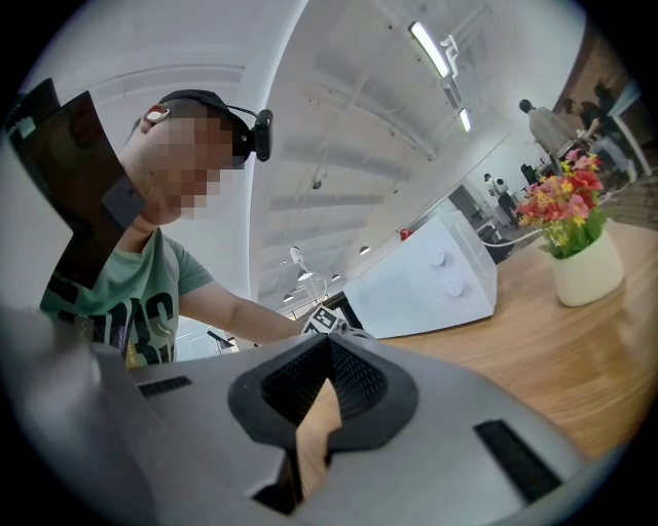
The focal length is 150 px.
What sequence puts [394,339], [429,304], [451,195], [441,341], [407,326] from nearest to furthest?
[441,341]
[429,304]
[407,326]
[394,339]
[451,195]

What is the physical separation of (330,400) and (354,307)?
1.108 ft

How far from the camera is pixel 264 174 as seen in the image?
1.15 m

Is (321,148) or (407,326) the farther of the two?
(321,148)

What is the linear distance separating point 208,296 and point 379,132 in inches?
159.60

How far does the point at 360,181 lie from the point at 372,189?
2.857 ft

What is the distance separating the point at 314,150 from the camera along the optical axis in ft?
8.53

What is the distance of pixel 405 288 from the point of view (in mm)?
402

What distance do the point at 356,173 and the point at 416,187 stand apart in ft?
9.57

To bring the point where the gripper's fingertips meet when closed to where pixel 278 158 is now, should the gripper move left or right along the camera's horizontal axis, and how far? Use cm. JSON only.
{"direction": "left", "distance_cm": 41.5}

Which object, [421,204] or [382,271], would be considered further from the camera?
[421,204]

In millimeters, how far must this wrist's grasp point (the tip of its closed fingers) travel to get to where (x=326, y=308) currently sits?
303

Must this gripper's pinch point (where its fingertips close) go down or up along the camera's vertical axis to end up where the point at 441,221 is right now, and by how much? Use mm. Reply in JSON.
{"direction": "up", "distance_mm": 138}

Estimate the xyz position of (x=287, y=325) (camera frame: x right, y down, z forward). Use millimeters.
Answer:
(-120, 181, 410)

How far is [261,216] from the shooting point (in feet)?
5.20

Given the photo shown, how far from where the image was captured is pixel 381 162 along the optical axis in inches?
148.08

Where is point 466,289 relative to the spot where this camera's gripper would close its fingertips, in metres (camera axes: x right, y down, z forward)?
(0.301, 0.008, 0.164)

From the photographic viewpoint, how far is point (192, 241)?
2919 mm

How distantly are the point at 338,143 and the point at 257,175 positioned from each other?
2.38 m

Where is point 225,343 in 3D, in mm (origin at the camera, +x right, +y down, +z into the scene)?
(-1068, 847, 1303)

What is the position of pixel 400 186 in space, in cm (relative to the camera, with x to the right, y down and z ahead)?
(278.4, -295.8, 551.6)

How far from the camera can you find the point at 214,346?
11.860 feet

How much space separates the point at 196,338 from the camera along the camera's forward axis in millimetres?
3479

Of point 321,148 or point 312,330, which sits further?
point 321,148

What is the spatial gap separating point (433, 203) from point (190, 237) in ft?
24.18

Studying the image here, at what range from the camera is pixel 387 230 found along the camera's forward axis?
22.031 feet

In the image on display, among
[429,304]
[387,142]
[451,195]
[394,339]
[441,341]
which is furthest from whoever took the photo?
[451,195]
